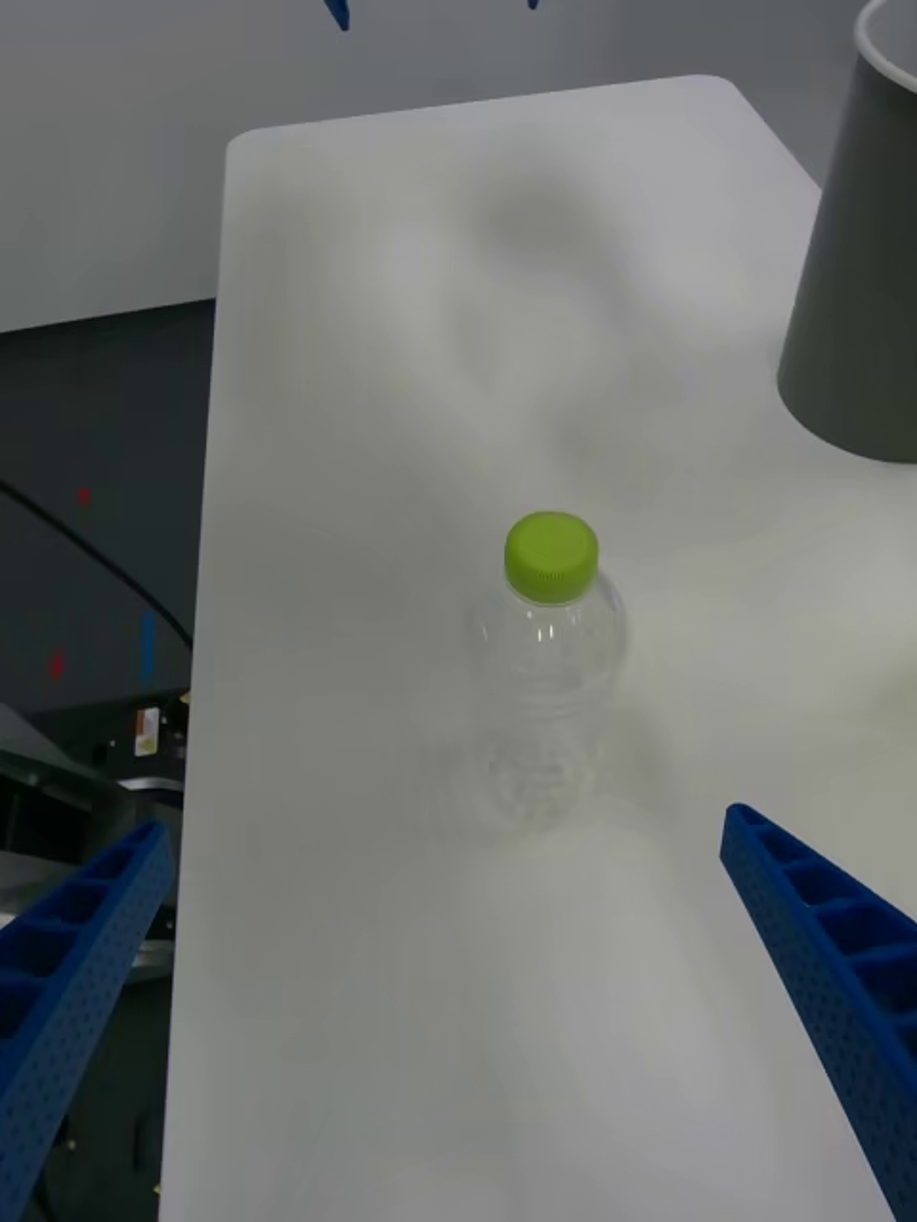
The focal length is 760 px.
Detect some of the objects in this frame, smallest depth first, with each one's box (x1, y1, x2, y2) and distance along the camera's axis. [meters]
- clear plastic bottle: [472, 512, 625, 821], 0.265 m
- gray trash bin: [778, 0, 917, 462], 0.500 m

